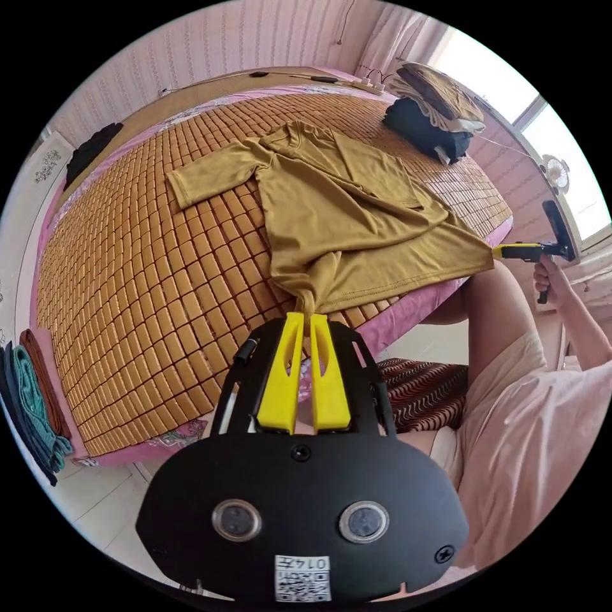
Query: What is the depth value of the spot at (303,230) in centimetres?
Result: 26 centimetres
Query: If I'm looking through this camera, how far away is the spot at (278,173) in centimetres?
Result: 28 centimetres
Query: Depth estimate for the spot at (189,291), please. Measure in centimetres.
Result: 22 centimetres
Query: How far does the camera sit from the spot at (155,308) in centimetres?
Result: 21 centimetres
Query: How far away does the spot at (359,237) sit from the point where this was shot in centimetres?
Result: 27 centimetres
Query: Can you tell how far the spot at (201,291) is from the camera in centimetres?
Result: 23 centimetres
